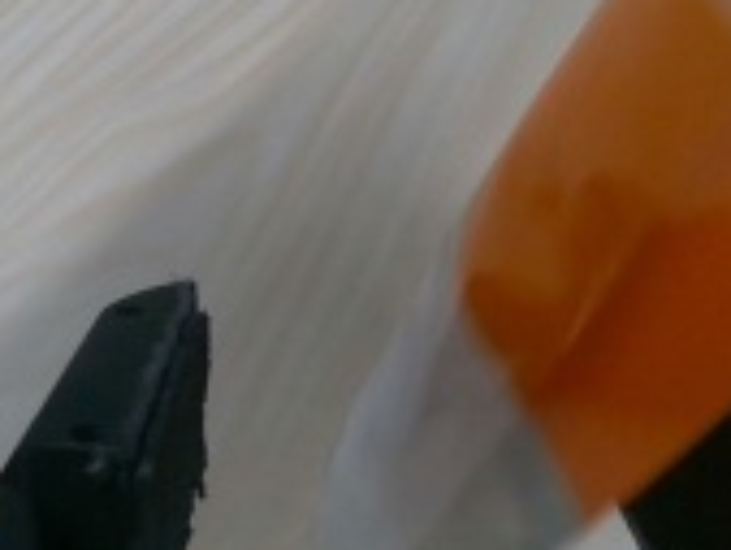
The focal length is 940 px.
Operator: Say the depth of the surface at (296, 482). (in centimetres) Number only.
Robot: 19.3
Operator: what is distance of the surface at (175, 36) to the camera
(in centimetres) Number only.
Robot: 28.4
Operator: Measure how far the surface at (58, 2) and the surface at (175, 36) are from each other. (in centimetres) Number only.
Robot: 3.6
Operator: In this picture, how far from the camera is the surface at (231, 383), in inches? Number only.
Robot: 8.0
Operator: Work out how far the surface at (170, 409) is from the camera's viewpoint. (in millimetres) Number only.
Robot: 83
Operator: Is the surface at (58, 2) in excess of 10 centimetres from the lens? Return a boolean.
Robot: true
